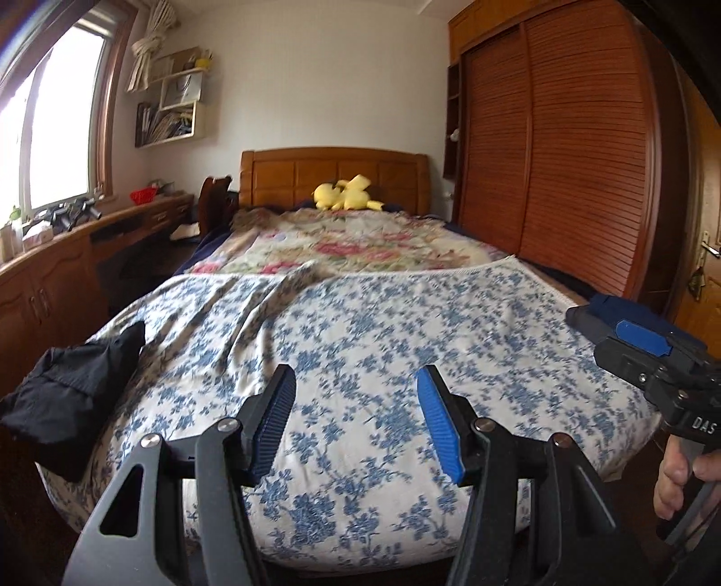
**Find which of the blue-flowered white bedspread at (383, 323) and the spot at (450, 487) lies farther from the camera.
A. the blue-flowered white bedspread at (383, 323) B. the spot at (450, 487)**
A

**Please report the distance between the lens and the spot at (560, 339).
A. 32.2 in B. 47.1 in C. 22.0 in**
C

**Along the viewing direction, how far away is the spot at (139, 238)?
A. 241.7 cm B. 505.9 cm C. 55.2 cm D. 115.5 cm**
D

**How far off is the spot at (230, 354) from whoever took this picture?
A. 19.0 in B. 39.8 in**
A

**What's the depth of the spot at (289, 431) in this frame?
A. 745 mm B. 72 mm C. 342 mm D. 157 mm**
C

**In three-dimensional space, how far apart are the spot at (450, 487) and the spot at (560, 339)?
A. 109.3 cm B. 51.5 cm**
B

